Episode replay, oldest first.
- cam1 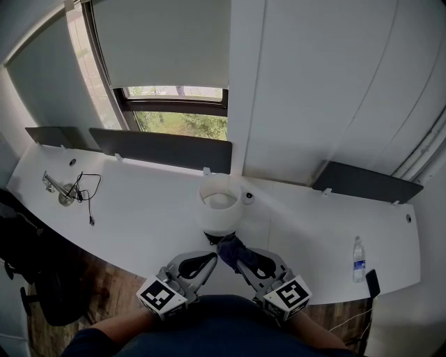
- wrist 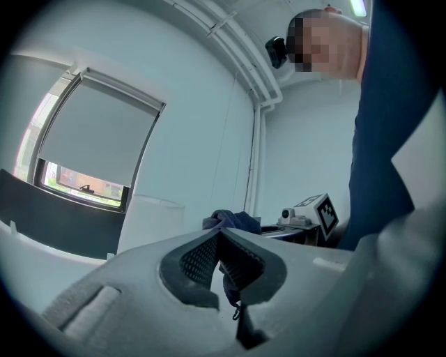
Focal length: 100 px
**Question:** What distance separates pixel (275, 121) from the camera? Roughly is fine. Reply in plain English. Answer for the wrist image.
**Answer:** From the lens, pixel (275, 121) is about 148 cm away.

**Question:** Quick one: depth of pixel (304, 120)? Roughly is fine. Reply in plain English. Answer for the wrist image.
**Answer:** The camera is separated from pixel (304, 120) by 121 cm.

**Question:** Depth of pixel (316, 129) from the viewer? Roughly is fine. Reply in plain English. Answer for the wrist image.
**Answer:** In camera coordinates, pixel (316, 129) has a depth of 109 cm.

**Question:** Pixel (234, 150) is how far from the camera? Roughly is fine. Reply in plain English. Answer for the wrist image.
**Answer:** The distance from the camera to pixel (234, 150) is 106 cm.

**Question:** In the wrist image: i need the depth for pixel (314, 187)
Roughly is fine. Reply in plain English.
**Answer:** Relative to the camera, pixel (314, 187) sits at a depth of 100 cm.

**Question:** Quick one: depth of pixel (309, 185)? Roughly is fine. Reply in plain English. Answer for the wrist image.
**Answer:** From the lens, pixel (309, 185) is about 103 cm away.

